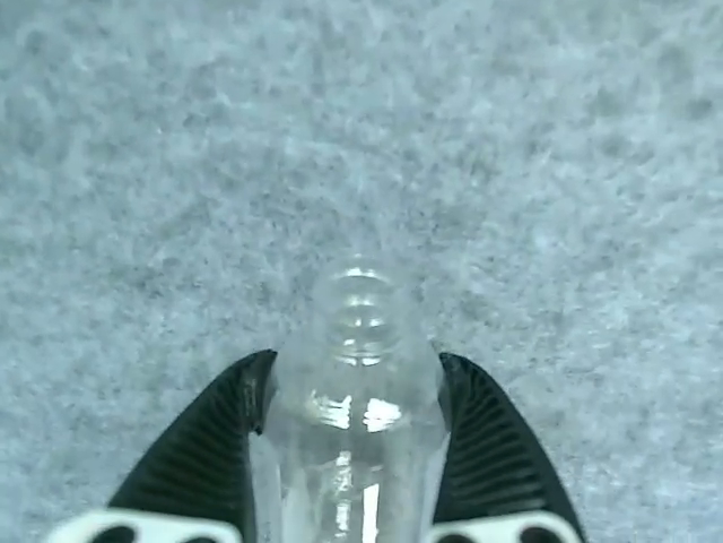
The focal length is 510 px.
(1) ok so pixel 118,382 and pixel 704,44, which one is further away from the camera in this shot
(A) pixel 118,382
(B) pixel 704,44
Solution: A
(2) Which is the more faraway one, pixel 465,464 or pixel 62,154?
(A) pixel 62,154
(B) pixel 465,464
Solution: A
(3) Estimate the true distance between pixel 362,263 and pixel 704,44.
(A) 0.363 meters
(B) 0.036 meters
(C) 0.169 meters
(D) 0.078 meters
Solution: D
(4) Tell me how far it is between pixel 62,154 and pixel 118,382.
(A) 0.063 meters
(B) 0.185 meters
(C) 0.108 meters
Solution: A
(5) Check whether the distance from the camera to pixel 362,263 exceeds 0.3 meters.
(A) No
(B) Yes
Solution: A
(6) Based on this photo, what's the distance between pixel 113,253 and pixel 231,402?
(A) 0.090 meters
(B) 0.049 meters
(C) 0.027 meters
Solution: B
